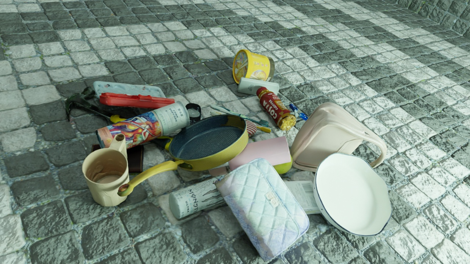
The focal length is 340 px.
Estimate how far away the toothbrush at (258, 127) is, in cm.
100.9
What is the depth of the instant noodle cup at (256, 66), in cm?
117.4
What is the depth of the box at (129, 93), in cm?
94.5
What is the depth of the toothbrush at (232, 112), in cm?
103.0
